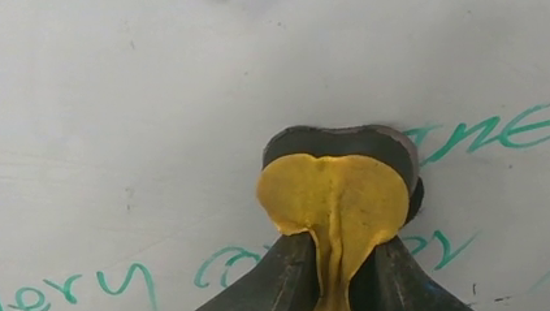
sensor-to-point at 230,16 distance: 116 mm
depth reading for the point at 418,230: 162 mm
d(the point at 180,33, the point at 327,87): 33 mm
